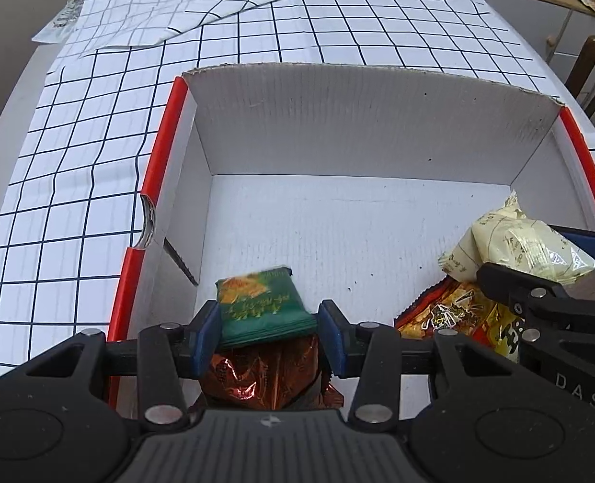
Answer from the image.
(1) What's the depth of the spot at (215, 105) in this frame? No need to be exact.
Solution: 23 cm.
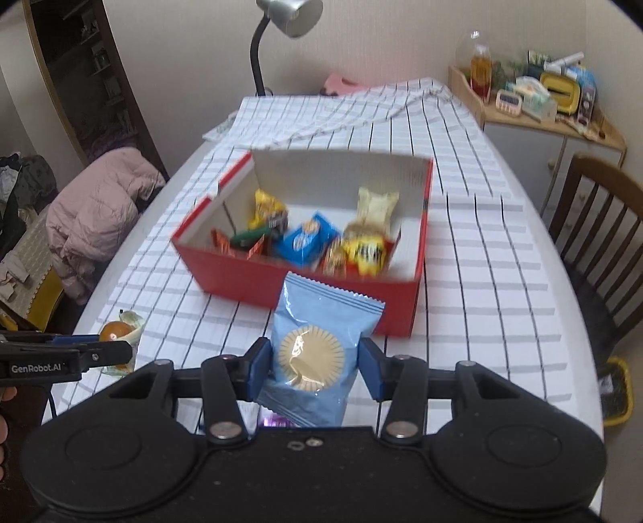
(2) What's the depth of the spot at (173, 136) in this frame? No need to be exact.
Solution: 113 cm.
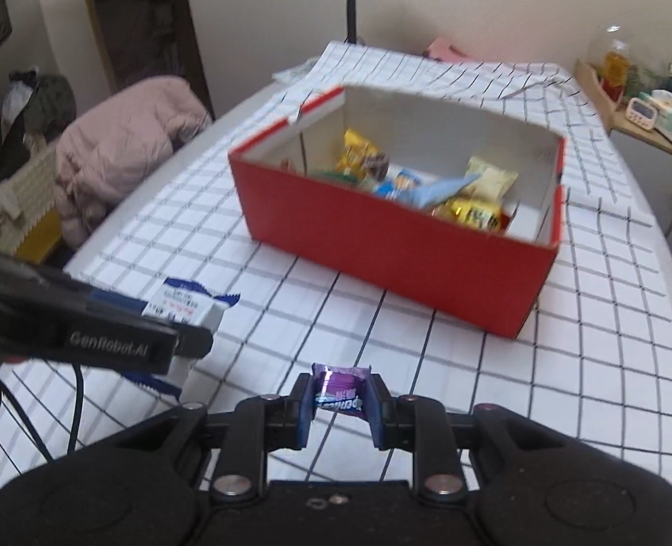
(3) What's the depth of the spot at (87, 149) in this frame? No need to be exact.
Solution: 88 cm.
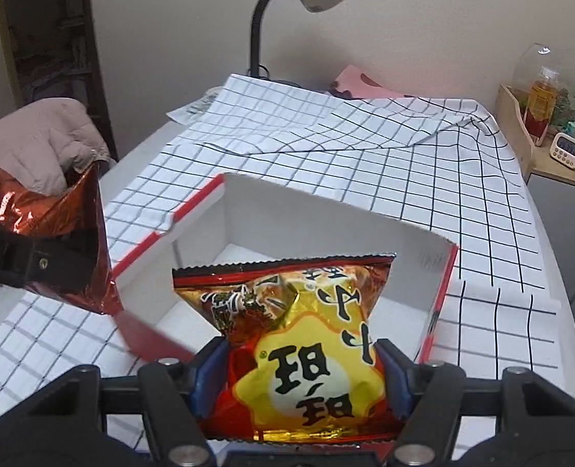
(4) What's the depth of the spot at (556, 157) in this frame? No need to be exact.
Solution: 69 cm.
